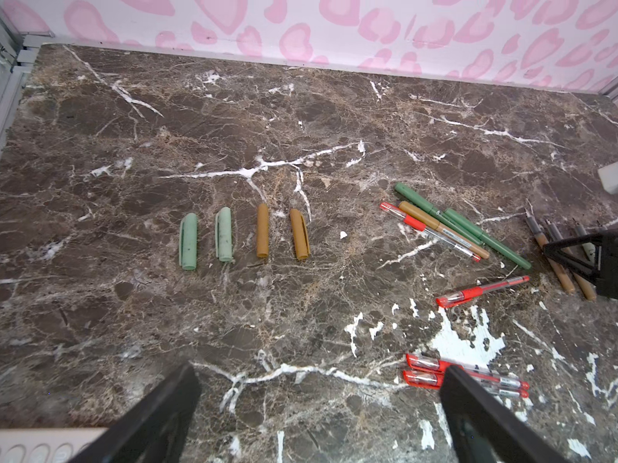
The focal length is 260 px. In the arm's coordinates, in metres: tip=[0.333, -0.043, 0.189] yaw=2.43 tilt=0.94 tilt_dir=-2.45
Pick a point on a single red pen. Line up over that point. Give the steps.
Single red pen: at (479, 290)
Where the gripper would land: (278, 370)
Gap right in the picture ~ 0.247 m
Gap up in the picture ~ 0.083 m
Picture right, in the arm's axes = (cos(yaw), sin(yaw)) = (cos(2.43), sin(2.43)) = (-0.757, 0.653)
Picture up, in the arm's axes = (-sin(yaw), cos(yaw)) = (-0.653, -0.757)
Move = gap right * picture right + gap up * picture up = 0.247 * (-0.757, 0.653) + 0.083 * (-0.653, -0.757) = (-0.241, 0.098) m
Goal = tip + move = (0.333, -0.043) + (-0.241, 0.098) = (0.092, 0.055) m
Distance to move = sqrt((-0.241)**2 + 0.098**2) = 0.260 m
Lined up before moving (within 0.02 m)? 0.260 >= 0.02, so no
